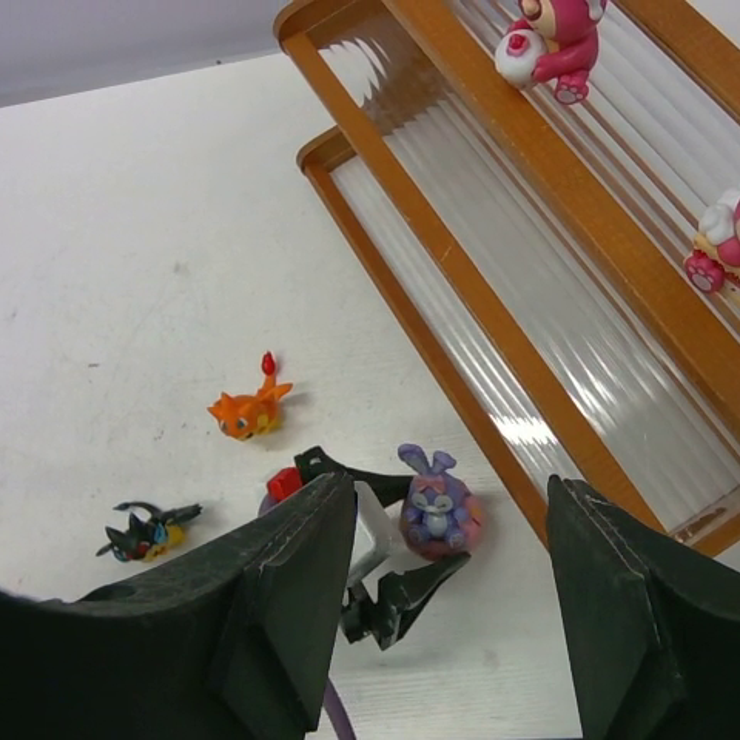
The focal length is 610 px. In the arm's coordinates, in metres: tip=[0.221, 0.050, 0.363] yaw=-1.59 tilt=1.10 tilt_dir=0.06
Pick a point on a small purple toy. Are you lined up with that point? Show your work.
Small purple toy: at (441, 512)
Spot straight below the gripper: (510, 487)
Offset right in the picture ≈ -0.046 m
Offset up in the picture ≈ -0.019 m
Picture right, in the arm's axes = (cos(yaw), sin(yaw)) = (cos(-1.59), sin(-1.59)) = (-0.019, -1.000)
Picture up, in the arm's axes = (-sin(yaw), cos(yaw)) = (1.000, -0.019)
Move = offset right × picture right + offset up × picture up = -0.046 × (-0.019, -1.000) + (-0.019) × (1.000, -0.019) = (-0.018, 0.046) m
Goal = tip + move = (0.221, 0.050) + (-0.018, 0.046) = (0.203, 0.096) m
Length of the move = √((-0.018)² + 0.046²) = 0.049 m
Lined up (within 0.02 m)? 0.049 ≥ 0.02, so no
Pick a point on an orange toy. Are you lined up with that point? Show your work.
Orange toy: at (245, 417)
Spot straight below the gripper: (510, 487)
Offset right in the picture ≈ -0.215 m
Offset up in the picture ≈ 0.057 m
Picture right, in the arm's axes = (cos(yaw), sin(yaw)) = (cos(-1.59), sin(-1.59)) = (-0.019, -1.000)
Picture up, in the arm's axes = (-sin(yaw), cos(yaw)) = (1.000, -0.019)
Move = offset right × picture right + offset up × picture up = -0.215 × (-0.019, -1.000) + 0.057 × (1.000, -0.019) = (0.061, 0.214) m
Goal = tip + move = (0.221, 0.050) + (0.061, 0.214) = (0.282, 0.264) m
Length of the move = √(0.061² + 0.214²) = 0.223 m
Lined up (within 0.02 m)? 0.223 ≥ 0.02, so no
